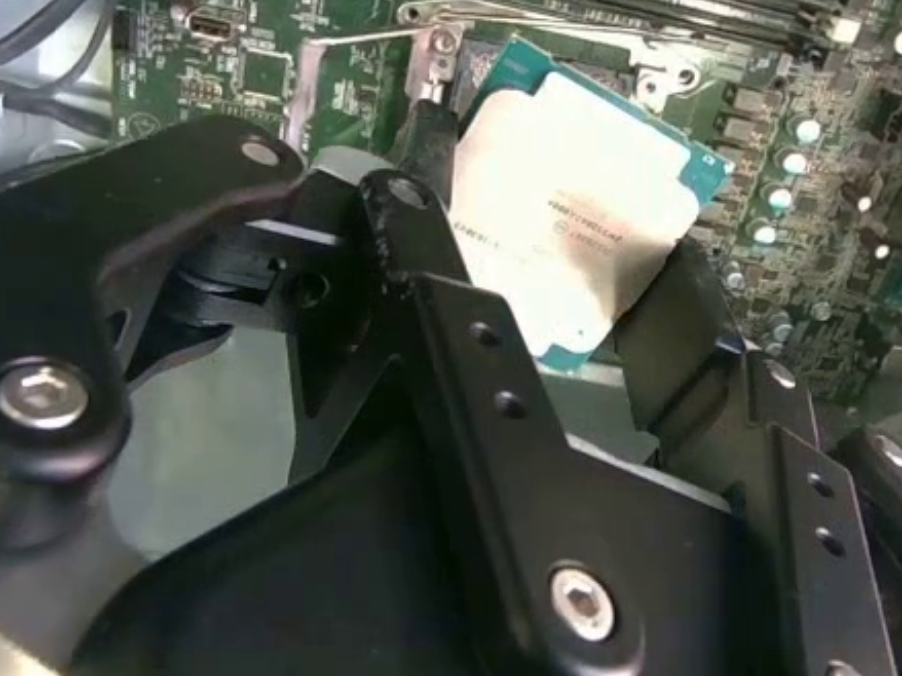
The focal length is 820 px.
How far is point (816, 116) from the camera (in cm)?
28.6
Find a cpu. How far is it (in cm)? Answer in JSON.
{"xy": [564, 222], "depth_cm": 14.3}
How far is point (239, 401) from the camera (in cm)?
26.8
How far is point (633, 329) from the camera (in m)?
0.149
